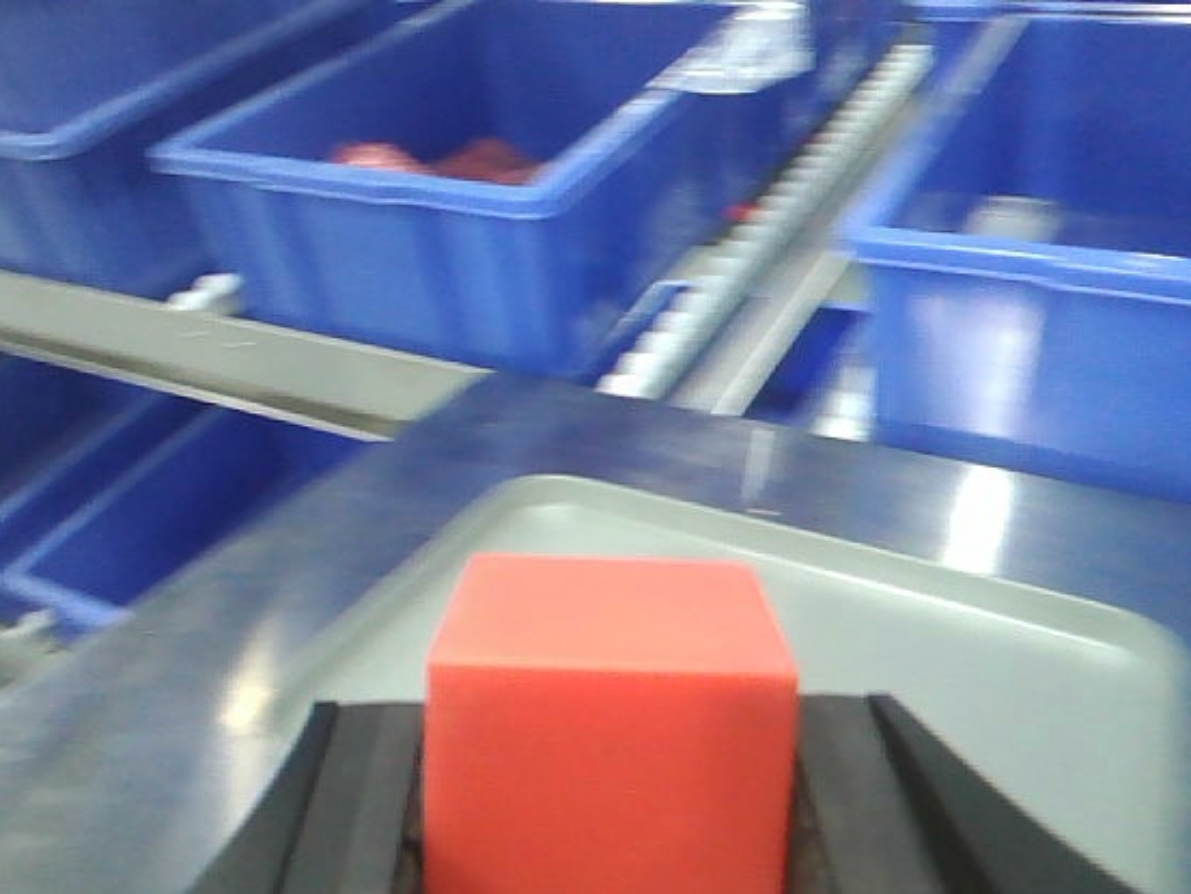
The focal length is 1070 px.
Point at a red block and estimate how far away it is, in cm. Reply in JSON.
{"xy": [606, 763], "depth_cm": 9.9}
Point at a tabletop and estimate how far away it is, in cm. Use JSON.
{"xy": [194, 714], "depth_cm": 47.7}
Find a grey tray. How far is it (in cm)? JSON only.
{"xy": [989, 625], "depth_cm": 47.7}
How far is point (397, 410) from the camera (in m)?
0.870
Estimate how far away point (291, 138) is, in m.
0.907
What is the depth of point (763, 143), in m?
0.907
